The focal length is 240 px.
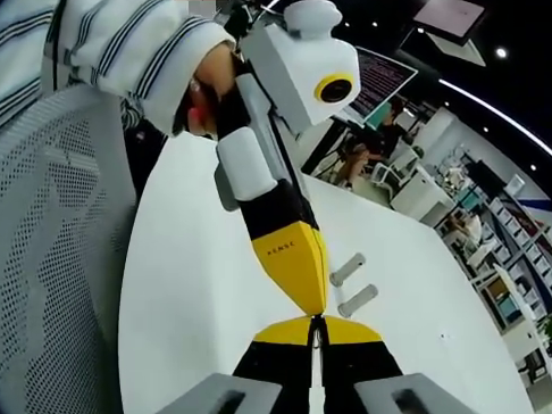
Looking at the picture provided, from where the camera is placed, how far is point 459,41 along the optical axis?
1.038 feet

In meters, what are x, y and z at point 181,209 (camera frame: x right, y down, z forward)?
(-0.133, 0.003, 0.320)

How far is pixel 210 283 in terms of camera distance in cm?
26.1

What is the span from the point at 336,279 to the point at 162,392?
0.972 ft

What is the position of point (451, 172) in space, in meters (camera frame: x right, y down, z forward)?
(3.355, -0.699, 3.732)

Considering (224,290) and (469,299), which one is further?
(469,299)

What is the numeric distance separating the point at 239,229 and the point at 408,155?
11.100 ft

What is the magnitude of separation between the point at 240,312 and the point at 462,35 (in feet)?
2.171

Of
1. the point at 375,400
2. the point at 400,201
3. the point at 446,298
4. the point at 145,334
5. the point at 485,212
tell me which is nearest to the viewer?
the point at 375,400

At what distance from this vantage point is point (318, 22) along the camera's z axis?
116 millimetres

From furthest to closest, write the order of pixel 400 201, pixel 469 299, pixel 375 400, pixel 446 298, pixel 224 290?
pixel 400 201 → pixel 469 299 → pixel 446 298 → pixel 224 290 → pixel 375 400

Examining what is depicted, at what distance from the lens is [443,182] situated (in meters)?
3.744

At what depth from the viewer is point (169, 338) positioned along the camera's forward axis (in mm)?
188

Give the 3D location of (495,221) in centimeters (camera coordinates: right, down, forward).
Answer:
(458.9, 28.0, 350.7)

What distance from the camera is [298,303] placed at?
0.108 metres

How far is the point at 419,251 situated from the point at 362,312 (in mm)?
454

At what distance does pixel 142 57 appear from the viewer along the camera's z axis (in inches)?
4.38

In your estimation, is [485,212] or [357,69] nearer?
[357,69]

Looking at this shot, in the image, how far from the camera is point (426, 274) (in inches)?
22.41

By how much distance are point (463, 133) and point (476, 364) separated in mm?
6201

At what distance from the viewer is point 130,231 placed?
0.275 m

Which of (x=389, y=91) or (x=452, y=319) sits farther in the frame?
(x=389, y=91)

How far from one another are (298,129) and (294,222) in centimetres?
9.4
